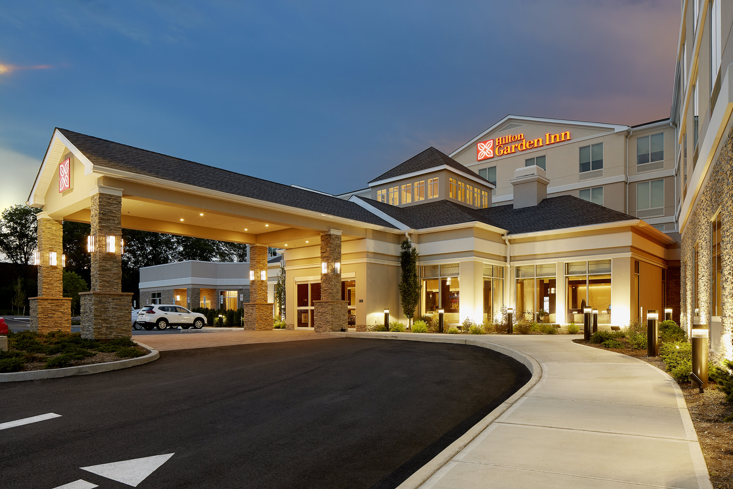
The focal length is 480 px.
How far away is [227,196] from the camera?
18844 millimetres

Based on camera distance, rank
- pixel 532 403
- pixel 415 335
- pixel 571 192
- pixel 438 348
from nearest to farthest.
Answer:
pixel 532 403 → pixel 438 348 → pixel 415 335 → pixel 571 192

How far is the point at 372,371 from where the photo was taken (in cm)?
1147

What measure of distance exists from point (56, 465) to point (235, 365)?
735cm

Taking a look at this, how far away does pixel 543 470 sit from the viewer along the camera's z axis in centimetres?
463

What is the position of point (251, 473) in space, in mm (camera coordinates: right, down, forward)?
(-1206, 2392, 5074)

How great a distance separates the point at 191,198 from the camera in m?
18.2

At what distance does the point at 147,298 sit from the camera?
51.9m

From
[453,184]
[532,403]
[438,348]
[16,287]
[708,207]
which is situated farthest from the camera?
[16,287]

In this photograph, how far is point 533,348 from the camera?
1475cm

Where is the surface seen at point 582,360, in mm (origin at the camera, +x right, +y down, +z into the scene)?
(5326, 2865, 11953)

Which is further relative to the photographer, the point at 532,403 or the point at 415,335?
the point at 415,335

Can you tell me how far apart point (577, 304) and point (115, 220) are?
20.9 metres

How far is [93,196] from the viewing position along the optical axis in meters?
16.1

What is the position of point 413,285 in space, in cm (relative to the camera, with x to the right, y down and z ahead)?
(248, 219, 2581)

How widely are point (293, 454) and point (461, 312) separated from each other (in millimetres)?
19578

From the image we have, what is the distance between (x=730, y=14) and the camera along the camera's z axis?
7938 millimetres

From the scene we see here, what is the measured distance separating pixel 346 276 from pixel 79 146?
13607 millimetres

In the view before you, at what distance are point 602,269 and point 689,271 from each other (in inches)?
264

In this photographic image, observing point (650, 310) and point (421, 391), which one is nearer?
point (421, 391)

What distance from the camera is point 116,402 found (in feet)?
28.0

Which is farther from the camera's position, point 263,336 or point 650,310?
point 263,336

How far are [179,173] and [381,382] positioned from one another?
13.3 metres
